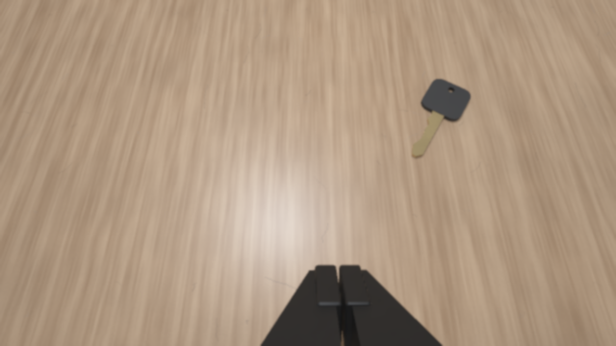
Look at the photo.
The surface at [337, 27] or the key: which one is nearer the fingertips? the key
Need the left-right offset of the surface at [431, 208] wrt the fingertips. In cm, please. 5.6 centimetres right
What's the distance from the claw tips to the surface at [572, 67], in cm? ~21.6 centimetres
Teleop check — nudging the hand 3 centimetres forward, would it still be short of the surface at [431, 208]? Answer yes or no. yes
